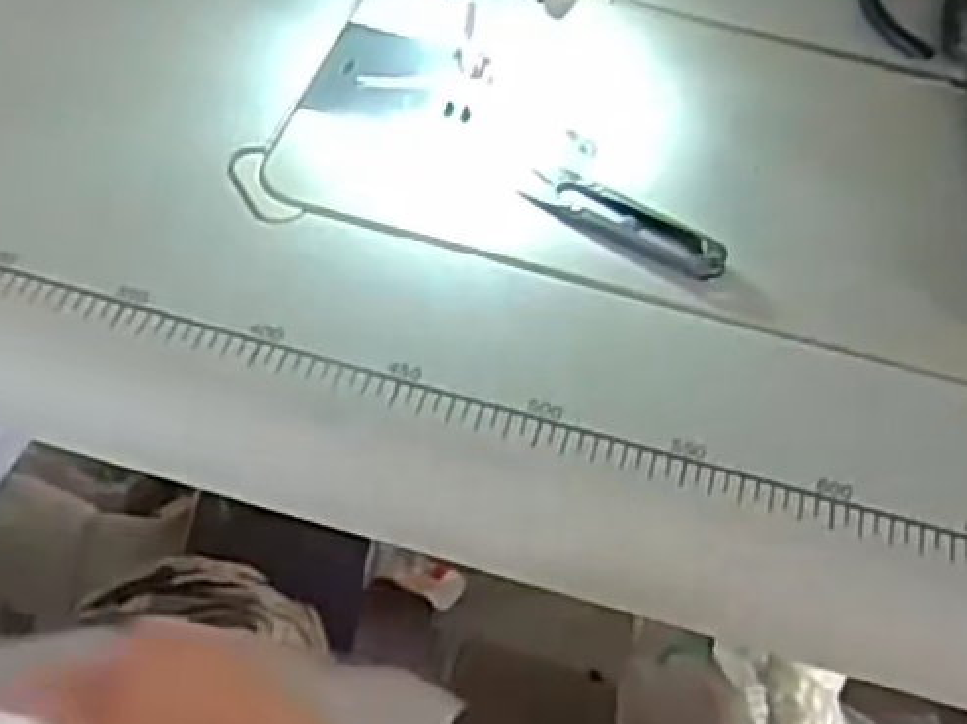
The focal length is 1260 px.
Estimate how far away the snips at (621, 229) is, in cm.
49.5
